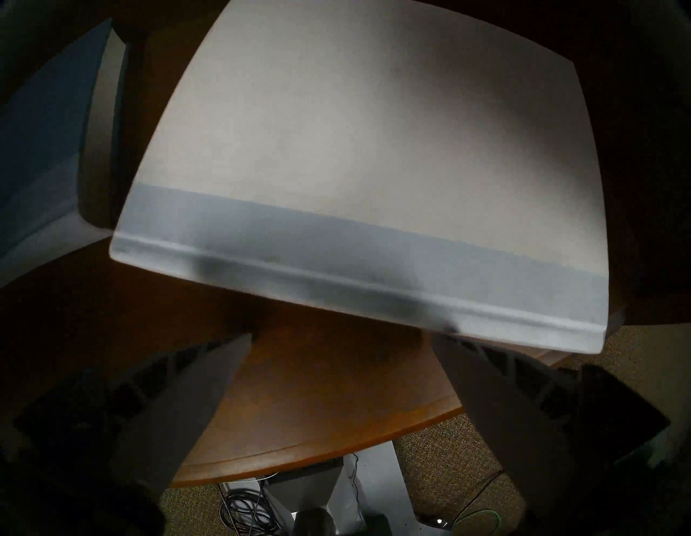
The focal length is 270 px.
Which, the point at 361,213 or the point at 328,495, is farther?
the point at 328,495

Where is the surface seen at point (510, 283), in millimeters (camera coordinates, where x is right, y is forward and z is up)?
(69, 101, -7)

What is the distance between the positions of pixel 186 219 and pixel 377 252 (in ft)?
0.271

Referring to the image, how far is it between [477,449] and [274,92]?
1135 mm

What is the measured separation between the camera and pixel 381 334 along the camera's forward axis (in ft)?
0.405

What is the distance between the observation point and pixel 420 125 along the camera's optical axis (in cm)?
11.8

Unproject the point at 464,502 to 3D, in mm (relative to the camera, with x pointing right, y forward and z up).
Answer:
(448, 785, -859)

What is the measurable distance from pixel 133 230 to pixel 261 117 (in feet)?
0.254

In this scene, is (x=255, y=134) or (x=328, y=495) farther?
(x=328, y=495)

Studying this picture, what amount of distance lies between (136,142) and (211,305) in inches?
4.21

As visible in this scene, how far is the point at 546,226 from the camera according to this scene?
4.26 inches

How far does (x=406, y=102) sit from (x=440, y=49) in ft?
0.132

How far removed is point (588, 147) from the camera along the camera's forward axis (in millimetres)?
116

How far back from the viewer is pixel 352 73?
4.54 inches

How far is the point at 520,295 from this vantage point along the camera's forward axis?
0.340ft

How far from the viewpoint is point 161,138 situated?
0.114 m

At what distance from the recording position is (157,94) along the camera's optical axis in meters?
0.137

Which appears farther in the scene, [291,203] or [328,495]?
[328,495]

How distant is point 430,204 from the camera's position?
4.17 inches

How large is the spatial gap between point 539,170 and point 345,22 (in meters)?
0.129

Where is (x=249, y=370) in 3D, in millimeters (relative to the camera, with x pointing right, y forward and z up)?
(-43, 119, -49)
